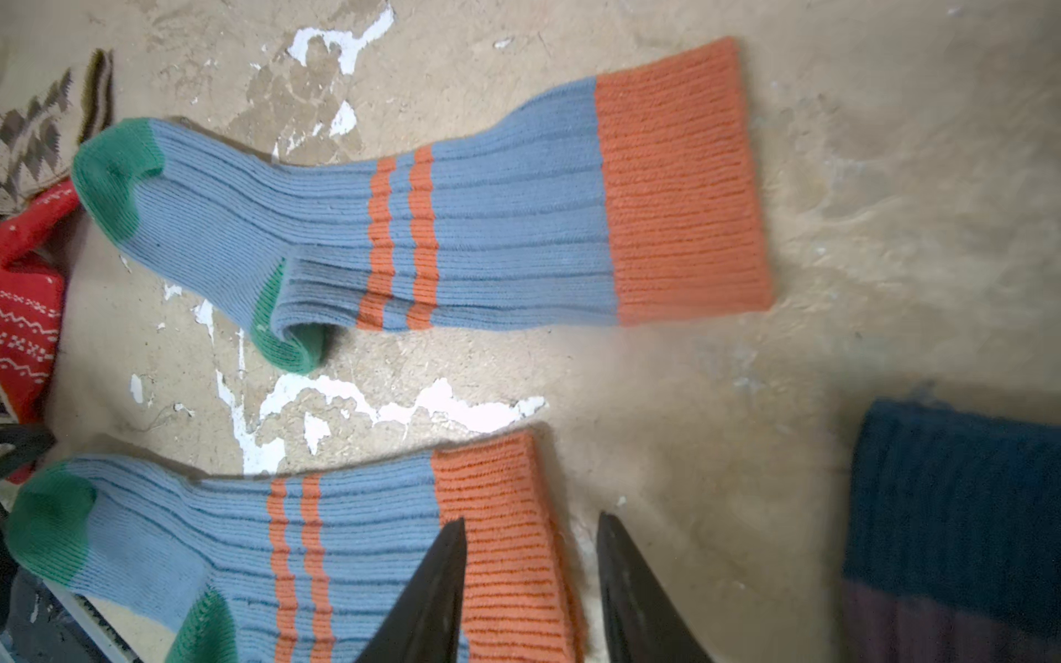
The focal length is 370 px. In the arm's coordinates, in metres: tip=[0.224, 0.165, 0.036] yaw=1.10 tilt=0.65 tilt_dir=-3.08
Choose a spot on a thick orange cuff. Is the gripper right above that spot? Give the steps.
Thick orange cuff: at (498, 493)
Going straight down, the gripper lands at: (561, 503)
Gap right in the image ≈ -0.020 m
Gap up in the image ≈ 0.002 m
Image right, in the arm's axes = (cos(yaw), sin(yaw)) = (cos(1.10), sin(1.10)) = (0.454, 0.891)
Image up, in the arm's axes = (-sin(yaw), cos(yaw)) = (-0.891, 0.454)
Move = gap right * image right + gap up * image up = -0.020 * (0.454, 0.891) + 0.002 * (-0.891, 0.454) = (-0.011, -0.017) m
New position = tip + move = (0.224, 0.165) + (-0.011, -0.017) = (0.213, 0.148) m
Distance to move = sqrt((-0.011)^2 + (-0.017)^2) = 0.02025 m
Lined up (within 0.02 m)? 0.02025 >= 0.02, so no
